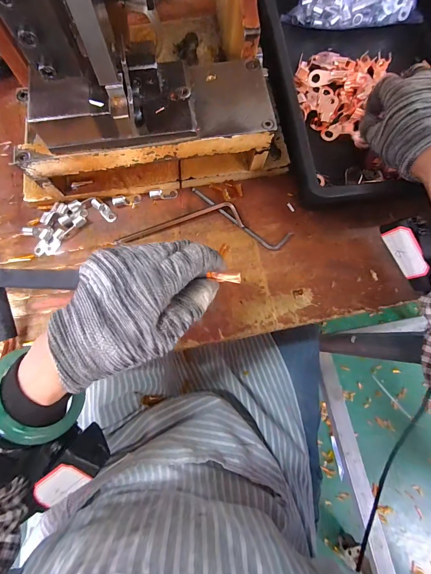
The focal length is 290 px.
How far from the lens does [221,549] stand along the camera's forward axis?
0.215 meters

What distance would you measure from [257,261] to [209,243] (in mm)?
57

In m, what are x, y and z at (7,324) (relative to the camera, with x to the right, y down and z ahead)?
(-0.206, 0.035, 0.278)

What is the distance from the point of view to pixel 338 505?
0.940 meters

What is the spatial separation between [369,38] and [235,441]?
0.566 metres

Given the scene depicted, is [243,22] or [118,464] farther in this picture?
[118,464]

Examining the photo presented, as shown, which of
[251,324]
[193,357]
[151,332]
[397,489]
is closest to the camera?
[151,332]

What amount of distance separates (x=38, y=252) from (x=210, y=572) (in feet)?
1.002

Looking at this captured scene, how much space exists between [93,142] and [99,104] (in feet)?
0.117

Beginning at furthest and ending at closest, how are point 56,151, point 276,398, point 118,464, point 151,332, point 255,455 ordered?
point 276,398
point 255,455
point 118,464
point 56,151
point 151,332

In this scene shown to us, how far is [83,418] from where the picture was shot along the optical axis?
0.374 m

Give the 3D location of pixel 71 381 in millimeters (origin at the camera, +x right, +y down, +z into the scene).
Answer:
(-90, 57, 180)

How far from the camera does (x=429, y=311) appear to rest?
241mm

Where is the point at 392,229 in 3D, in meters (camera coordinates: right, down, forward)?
(0.168, -0.059, 0.287)

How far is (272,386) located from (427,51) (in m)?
0.506

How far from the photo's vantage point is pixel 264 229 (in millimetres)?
325

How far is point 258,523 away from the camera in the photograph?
0.267 m

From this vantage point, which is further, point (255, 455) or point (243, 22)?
point (255, 455)

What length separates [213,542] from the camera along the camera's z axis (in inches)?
8.65

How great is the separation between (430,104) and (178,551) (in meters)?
0.388

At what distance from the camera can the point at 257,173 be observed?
32.5 cm

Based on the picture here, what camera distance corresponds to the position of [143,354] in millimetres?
186

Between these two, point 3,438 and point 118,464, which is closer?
point 3,438
